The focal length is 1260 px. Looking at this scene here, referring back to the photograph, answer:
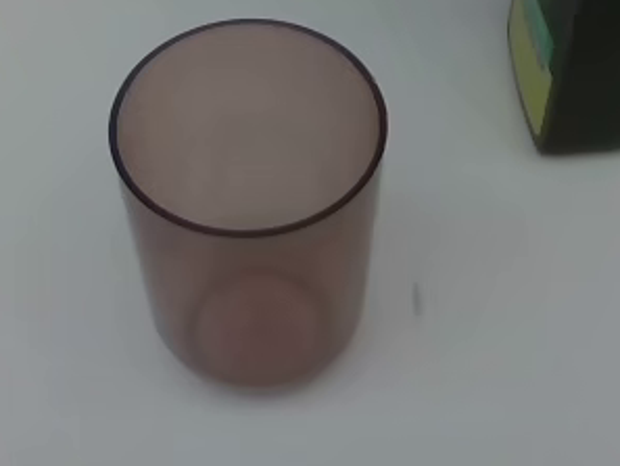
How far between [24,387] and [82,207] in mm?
68

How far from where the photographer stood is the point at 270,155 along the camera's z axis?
0.367m

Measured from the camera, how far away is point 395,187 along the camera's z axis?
0.436m

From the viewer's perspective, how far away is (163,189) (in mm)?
344

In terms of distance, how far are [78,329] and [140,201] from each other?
97 mm

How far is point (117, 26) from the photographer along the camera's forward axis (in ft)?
1.537

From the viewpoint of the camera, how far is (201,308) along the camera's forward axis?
1.139 ft

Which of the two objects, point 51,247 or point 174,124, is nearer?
point 174,124

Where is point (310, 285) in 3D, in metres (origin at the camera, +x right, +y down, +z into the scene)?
(0.000, 0.014, 0.341)

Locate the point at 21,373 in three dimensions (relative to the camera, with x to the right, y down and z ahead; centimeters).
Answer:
(-8.8, 4.3, 38.7)

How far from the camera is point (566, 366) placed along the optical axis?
40.2 cm

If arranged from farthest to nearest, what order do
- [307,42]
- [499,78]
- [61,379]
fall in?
[499,78] → [61,379] → [307,42]

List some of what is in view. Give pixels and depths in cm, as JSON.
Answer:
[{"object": "cup", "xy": [249, 203], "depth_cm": 37.2}]

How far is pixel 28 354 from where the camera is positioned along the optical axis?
39.1 cm

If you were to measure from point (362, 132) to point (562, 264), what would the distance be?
0.382ft

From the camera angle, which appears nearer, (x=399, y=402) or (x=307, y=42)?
(x=307, y=42)

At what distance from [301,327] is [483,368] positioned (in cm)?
7.0

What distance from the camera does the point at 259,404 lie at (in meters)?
0.388
